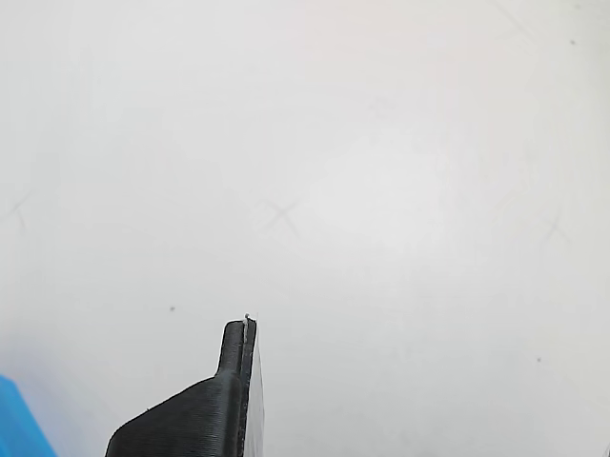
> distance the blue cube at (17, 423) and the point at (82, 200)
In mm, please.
That's roughly 109 mm.
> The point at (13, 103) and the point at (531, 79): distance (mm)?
Estimated: 279 mm.
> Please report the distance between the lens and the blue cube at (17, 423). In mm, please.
Its depth is about 243 mm.
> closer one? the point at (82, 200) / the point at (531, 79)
I'd say the point at (82, 200).
